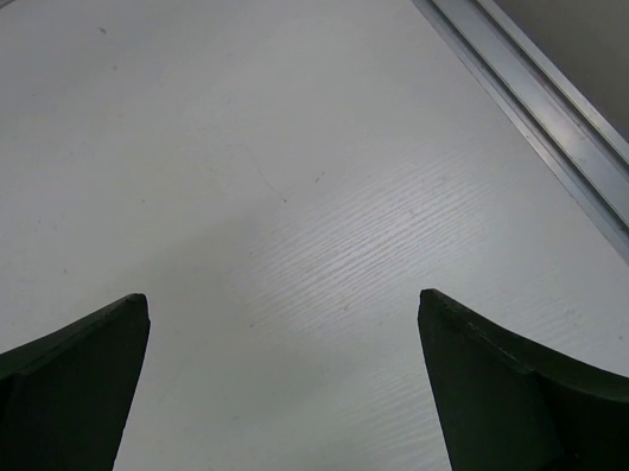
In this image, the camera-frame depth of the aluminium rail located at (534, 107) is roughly 36.5 centimeters.
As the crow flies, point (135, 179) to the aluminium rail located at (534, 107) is 33.0 centimeters.
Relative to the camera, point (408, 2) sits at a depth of 40.4 centimeters.
